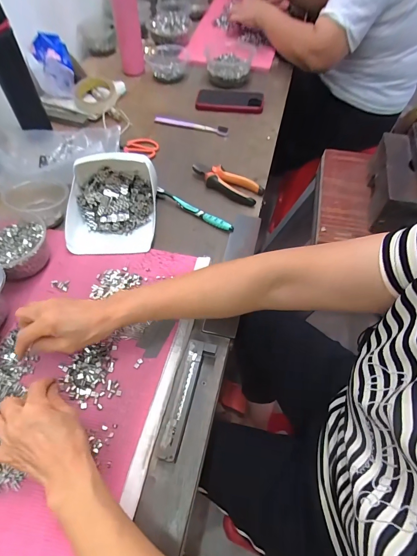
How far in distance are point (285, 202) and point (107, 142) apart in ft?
3.181

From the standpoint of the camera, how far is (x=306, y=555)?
42.7 cm

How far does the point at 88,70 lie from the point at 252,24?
54.2 centimetres

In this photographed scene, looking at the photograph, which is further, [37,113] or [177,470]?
[37,113]

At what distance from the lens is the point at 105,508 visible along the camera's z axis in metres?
0.259

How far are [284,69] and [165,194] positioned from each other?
647 mm

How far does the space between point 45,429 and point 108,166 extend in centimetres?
45.7

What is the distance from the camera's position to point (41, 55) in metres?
0.761

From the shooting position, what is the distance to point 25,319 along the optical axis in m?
0.373

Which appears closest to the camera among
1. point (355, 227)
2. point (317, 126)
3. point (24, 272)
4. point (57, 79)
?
point (24, 272)

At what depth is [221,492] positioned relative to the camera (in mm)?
509

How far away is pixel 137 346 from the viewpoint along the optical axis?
1.393ft

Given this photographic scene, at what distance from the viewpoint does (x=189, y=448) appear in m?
0.361

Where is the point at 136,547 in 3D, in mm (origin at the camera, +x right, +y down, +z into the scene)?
(-64, 239, 246)

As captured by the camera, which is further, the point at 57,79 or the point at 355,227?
the point at 57,79

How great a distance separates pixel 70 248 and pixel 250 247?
311 millimetres

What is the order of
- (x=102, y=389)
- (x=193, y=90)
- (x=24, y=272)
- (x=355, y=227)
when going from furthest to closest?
(x=193, y=90) > (x=355, y=227) > (x=24, y=272) > (x=102, y=389)

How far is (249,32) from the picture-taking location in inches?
39.69

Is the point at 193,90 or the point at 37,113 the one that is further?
the point at 193,90

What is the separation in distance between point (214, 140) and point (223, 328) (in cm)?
48.6

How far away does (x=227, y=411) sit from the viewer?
1019mm

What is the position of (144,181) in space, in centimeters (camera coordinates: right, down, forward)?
(-12.3, -17.8, 58.4)

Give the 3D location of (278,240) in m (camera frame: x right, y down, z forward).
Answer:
(0.228, -0.119, 1.040)
